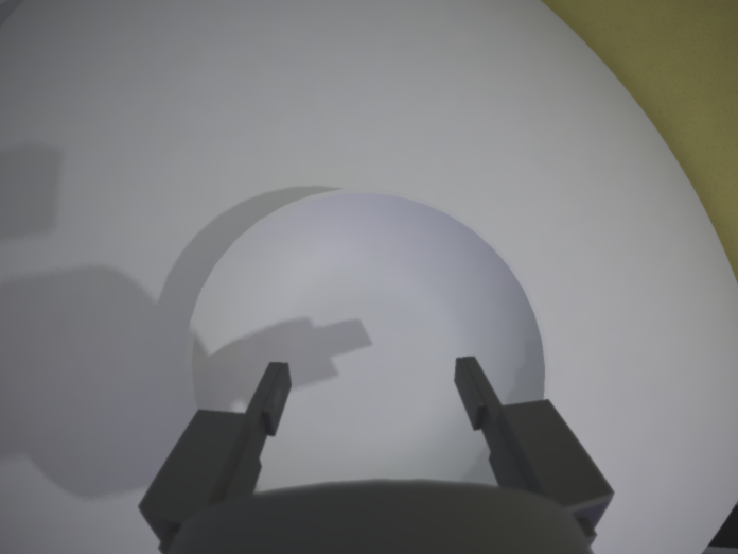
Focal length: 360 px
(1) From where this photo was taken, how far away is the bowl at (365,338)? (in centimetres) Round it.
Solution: 17
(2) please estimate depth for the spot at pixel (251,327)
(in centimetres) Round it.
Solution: 16
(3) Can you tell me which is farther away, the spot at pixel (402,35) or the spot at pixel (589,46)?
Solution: spot at pixel (589,46)
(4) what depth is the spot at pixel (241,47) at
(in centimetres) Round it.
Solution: 25
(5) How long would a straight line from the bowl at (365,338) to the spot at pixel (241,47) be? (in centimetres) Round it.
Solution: 26
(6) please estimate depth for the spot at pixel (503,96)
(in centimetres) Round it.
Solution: 29
